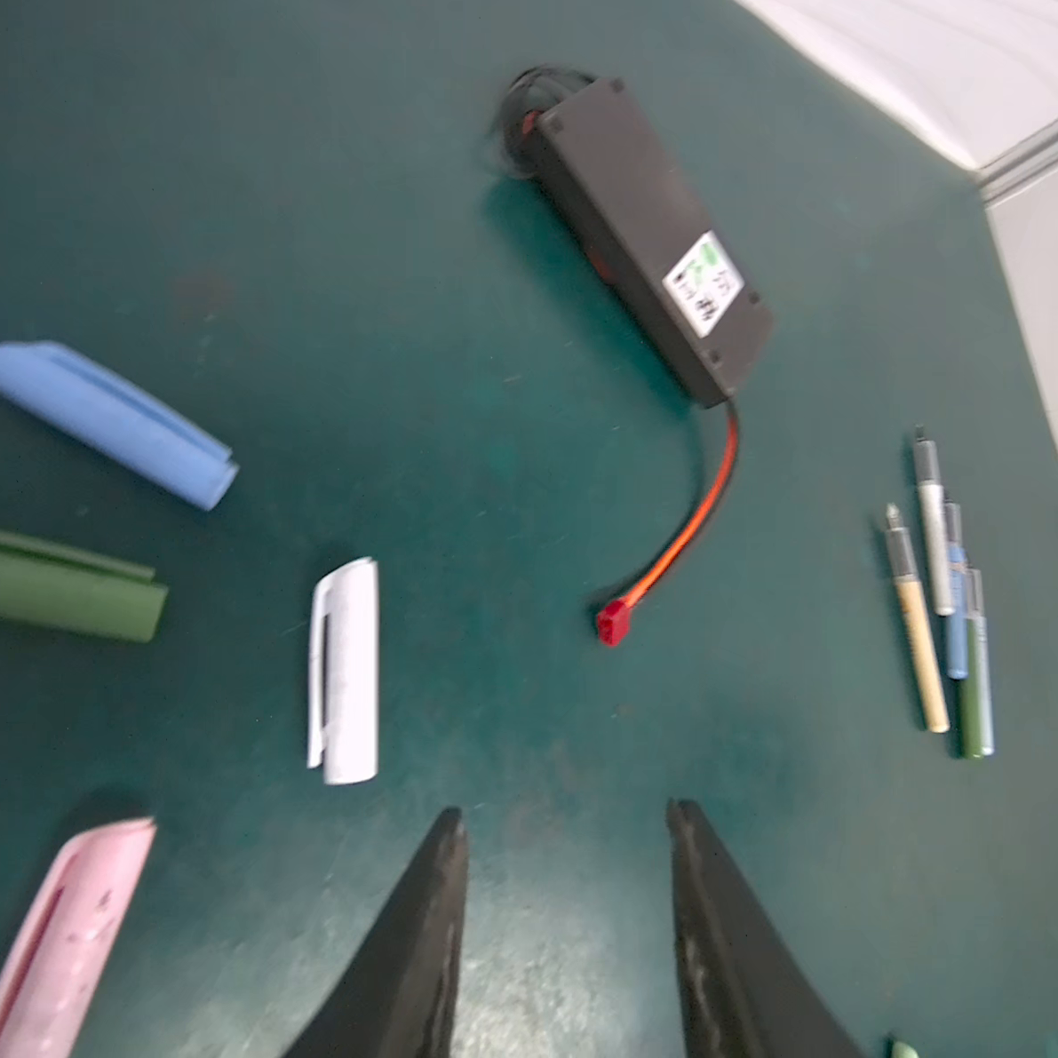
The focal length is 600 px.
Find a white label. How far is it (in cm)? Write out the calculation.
Position in the image: (704, 282)
Opposite edges: (685, 254), (724, 311)
Size in the image = sqrt((724 - 685)**2 + (311 - 254)**2) = 69 px
Actual size ~ 3.1 cm
Distance from the camera = focal length * actual size / size in the image = 600 * 3.1 / 69 = 27.0 cm
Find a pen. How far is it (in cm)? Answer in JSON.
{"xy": [899, 544], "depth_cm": 35.8}
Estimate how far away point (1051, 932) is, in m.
0.37
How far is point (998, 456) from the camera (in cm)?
49.3
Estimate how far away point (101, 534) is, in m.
0.15
